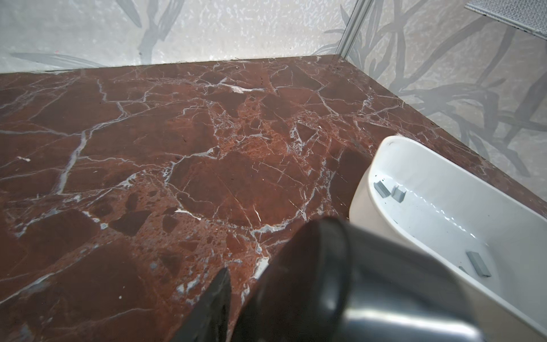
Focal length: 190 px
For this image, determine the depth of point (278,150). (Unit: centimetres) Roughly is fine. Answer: Close to 29 centimetres.
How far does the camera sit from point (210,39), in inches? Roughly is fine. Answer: Its depth is about 16 inches.
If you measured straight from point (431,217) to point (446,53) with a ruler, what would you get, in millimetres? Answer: Around 458 millimetres, point to point.
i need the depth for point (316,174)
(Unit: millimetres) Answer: 276 millimetres or so.
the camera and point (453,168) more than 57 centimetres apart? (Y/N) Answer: N
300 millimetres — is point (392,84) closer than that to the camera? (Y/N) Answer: N
